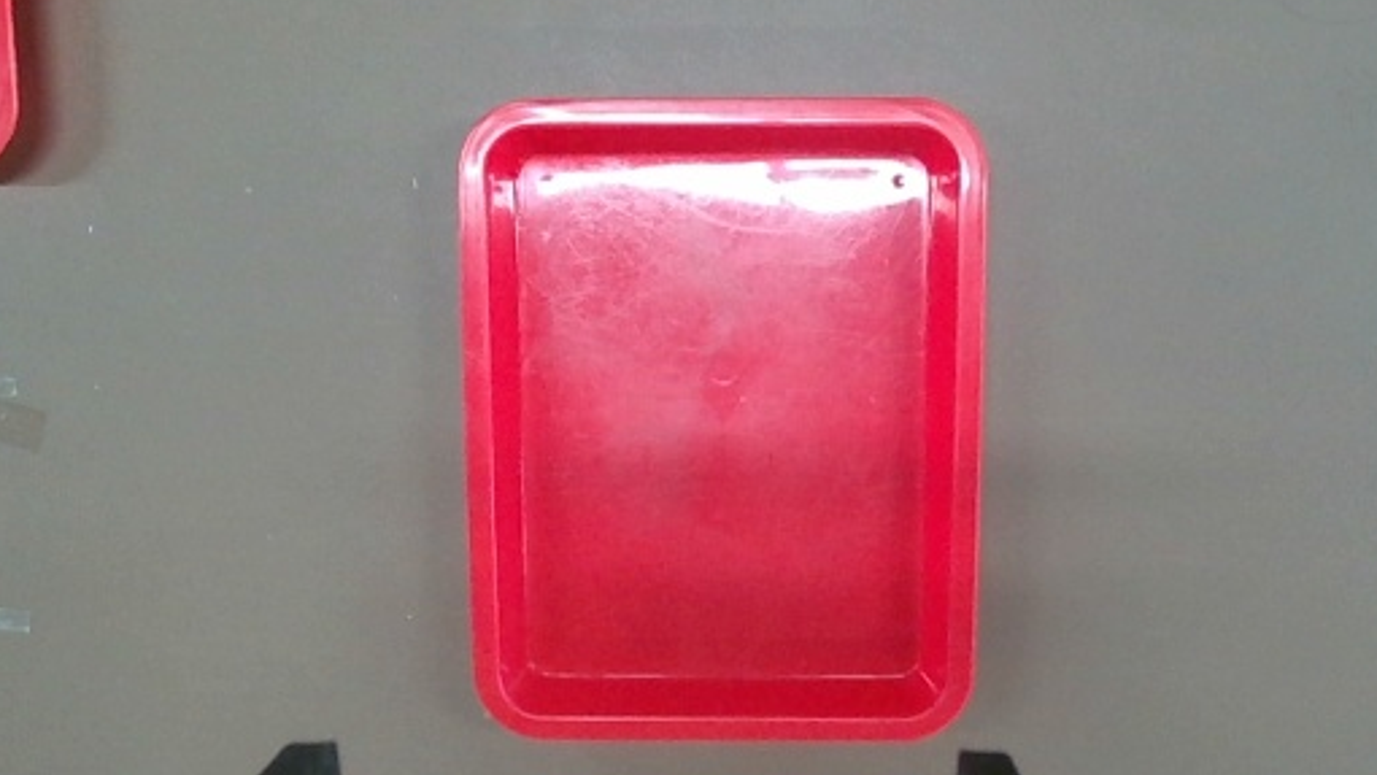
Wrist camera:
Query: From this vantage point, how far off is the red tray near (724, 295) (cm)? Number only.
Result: 55.6
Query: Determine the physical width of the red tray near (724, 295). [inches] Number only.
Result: 10.3
